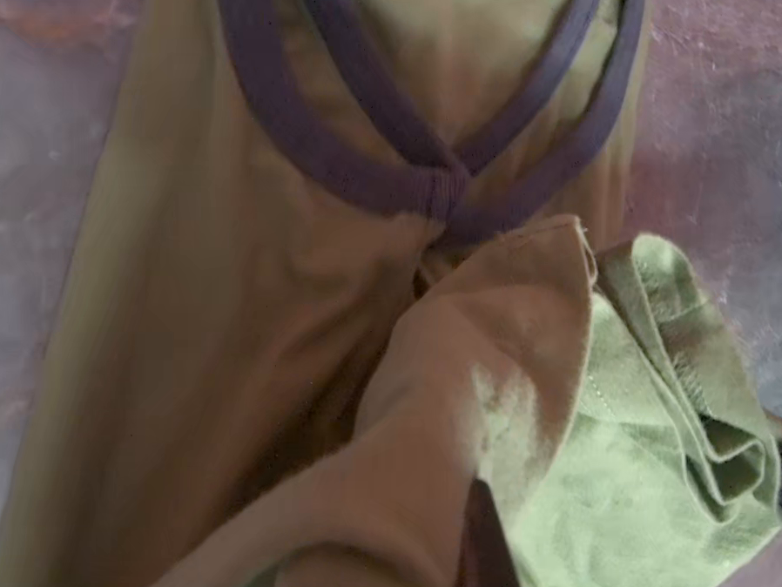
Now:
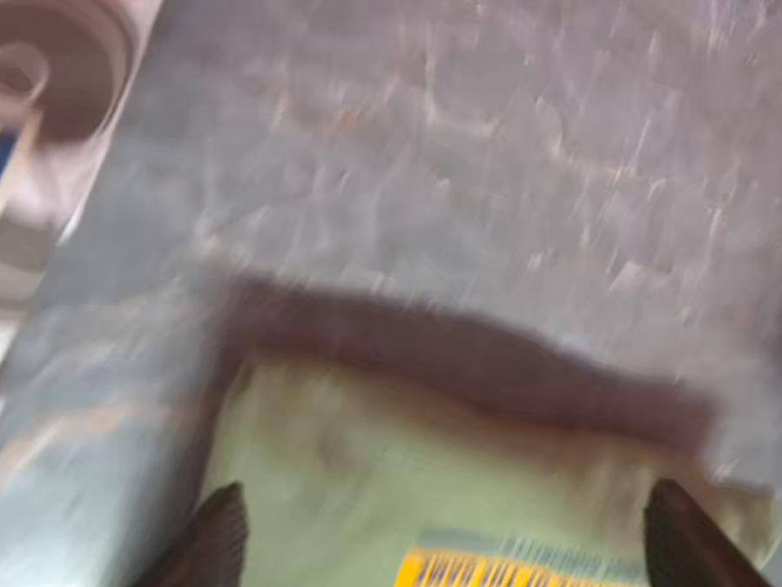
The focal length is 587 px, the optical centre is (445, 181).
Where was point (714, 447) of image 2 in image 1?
[611, 155]
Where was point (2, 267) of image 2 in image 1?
out of view
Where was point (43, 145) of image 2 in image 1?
out of view
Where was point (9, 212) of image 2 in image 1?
out of view
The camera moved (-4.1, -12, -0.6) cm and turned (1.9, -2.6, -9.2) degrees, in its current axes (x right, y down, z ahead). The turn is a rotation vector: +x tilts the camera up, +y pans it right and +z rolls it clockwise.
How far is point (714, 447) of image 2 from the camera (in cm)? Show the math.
Match in image 1: (611, 155)
Lens distortion: small, but non-square pixels can throw off triangulation
Depth by eye ~ 31.2 cm
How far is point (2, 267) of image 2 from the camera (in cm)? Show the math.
Match in image 1: out of view, so can't triangulate
Depth by eye ~ 12.4 cm
